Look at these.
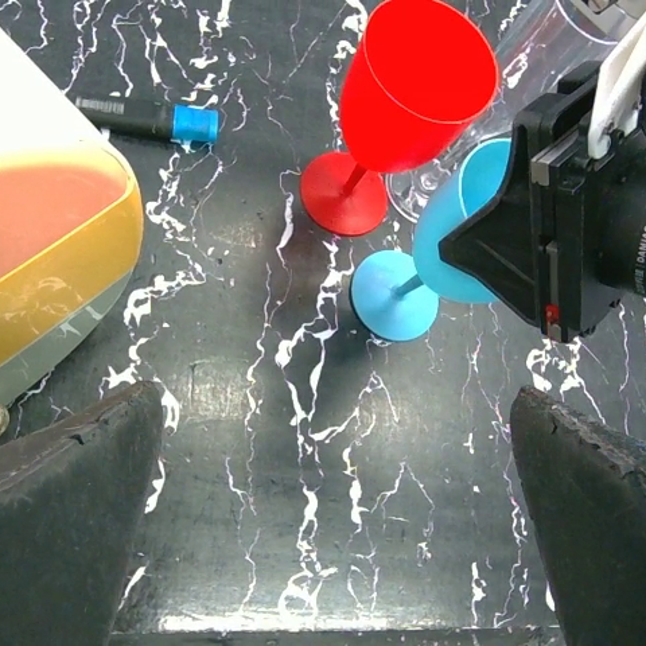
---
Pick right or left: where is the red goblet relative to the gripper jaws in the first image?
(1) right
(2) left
1

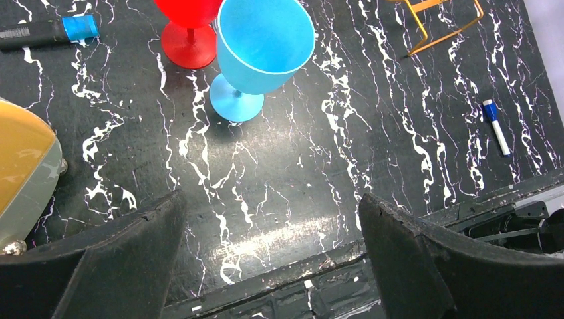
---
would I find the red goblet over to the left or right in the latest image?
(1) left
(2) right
1

